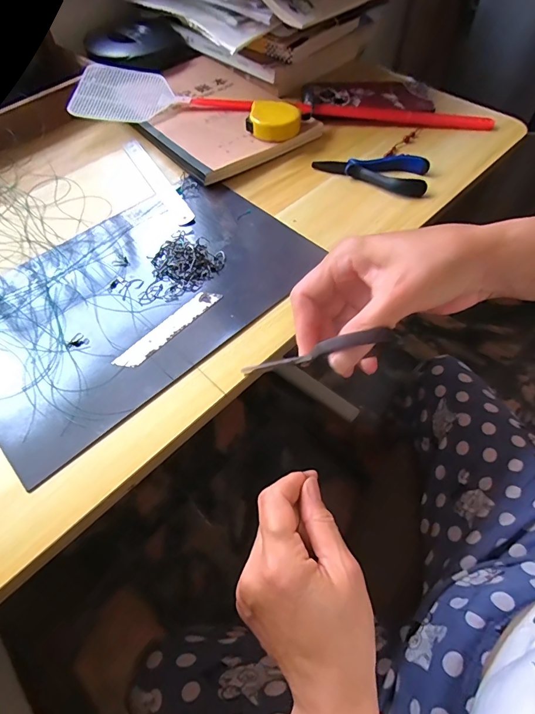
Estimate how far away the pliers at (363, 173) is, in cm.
42.0
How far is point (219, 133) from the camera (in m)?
0.475
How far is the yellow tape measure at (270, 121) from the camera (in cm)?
44.3
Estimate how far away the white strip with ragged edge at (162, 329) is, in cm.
31.8
